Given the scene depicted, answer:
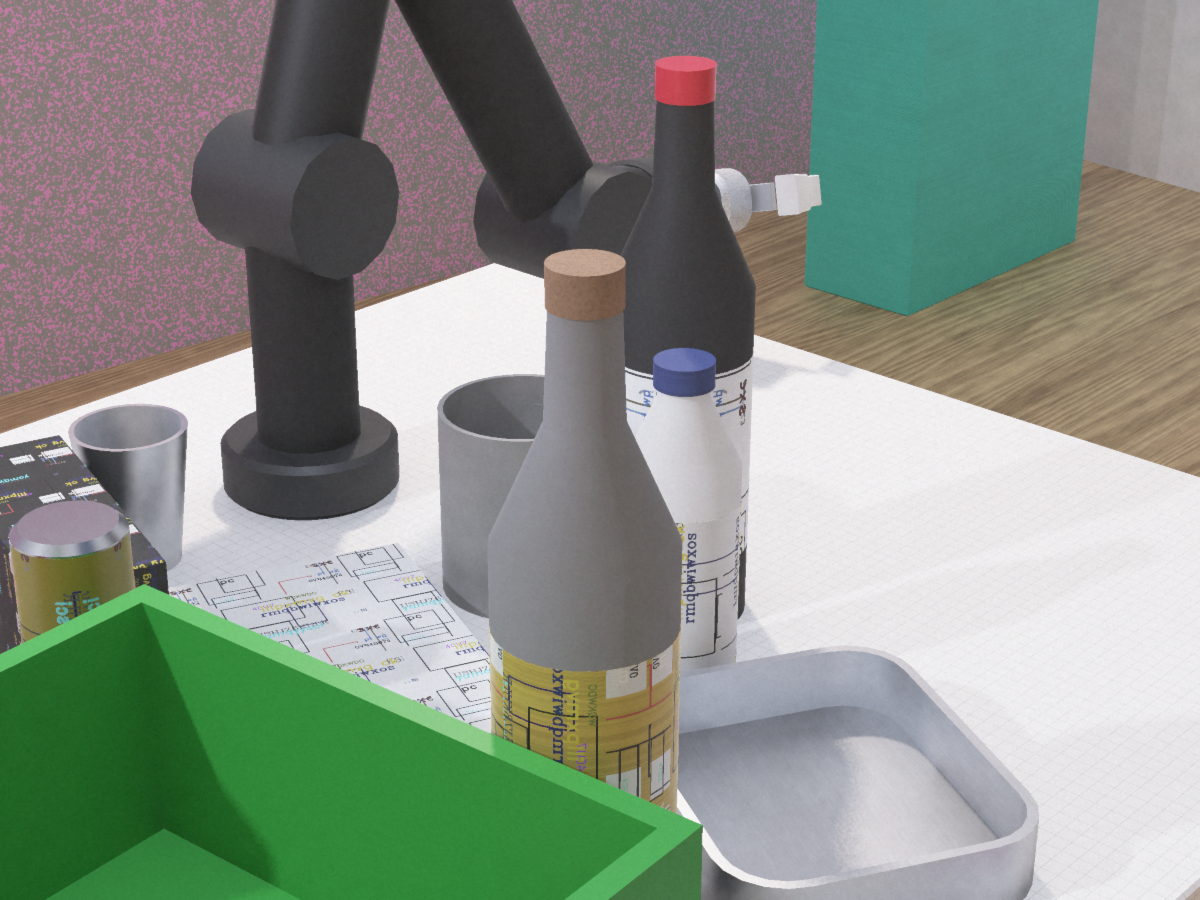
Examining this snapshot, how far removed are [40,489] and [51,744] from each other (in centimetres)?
23.2

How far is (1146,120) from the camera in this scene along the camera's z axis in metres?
4.790

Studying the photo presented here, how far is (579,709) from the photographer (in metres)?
0.822

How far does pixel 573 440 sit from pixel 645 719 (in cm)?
11.7

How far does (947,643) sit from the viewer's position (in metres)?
1.137

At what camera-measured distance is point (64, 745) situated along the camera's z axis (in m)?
0.912

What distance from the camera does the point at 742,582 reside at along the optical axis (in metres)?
1.156

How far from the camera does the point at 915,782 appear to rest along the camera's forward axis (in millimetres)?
1011

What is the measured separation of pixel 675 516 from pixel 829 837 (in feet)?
0.551

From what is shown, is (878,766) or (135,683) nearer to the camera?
(135,683)

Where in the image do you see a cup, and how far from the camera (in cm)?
[140, 469], 116.8 cm

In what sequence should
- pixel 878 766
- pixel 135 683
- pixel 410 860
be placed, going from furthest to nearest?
pixel 878 766
pixel 135 683
pixel 410 860

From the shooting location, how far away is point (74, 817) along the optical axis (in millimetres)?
928

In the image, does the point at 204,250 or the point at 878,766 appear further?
the point at 204,250

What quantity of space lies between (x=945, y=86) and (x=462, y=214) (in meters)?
0.967

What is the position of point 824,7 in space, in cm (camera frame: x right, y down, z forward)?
(41.2, -81.3, 393.6)

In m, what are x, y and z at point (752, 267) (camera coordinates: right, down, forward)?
(0.304, -0.364, 4.277)

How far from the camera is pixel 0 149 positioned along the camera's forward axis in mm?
3525
